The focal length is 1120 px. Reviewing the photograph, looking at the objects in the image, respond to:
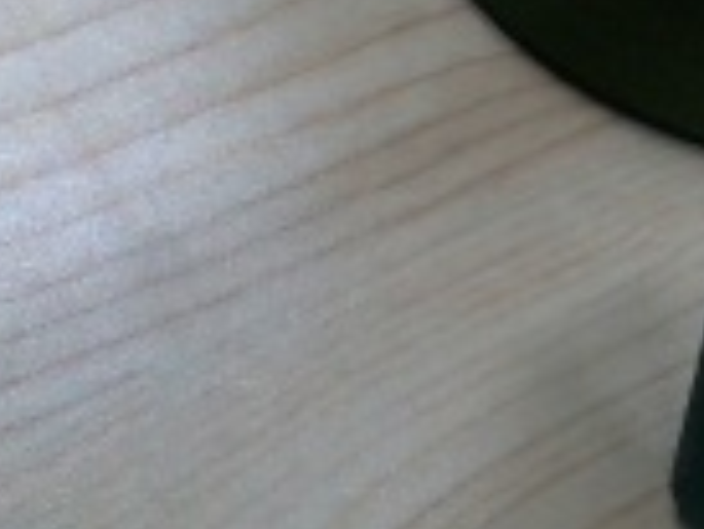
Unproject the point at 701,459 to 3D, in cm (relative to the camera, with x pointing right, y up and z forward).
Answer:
(2.7, -1.6, 9.7)

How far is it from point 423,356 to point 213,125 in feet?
0.102

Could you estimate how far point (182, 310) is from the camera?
103 mm

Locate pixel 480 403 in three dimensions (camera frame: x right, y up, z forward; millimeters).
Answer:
(11, -13, 105)

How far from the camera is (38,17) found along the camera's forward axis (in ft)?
0.375

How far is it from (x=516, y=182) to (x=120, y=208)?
3.9 centimetres

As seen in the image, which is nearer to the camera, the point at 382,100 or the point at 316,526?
the point at 316,526

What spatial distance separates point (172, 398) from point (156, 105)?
0.103 ft

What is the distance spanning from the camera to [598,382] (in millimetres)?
109

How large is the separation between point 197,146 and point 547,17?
0.037m

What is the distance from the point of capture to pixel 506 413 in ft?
0.346

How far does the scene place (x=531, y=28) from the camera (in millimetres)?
121

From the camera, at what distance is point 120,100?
0.367ft

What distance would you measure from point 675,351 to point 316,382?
34mm

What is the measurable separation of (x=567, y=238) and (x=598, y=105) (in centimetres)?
1.6

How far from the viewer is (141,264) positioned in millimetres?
104

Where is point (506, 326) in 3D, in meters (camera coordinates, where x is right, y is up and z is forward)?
(0.014, -0.006, 0.109)

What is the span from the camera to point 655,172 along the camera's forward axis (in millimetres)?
121

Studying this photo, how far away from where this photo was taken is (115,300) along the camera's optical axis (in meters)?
0.102
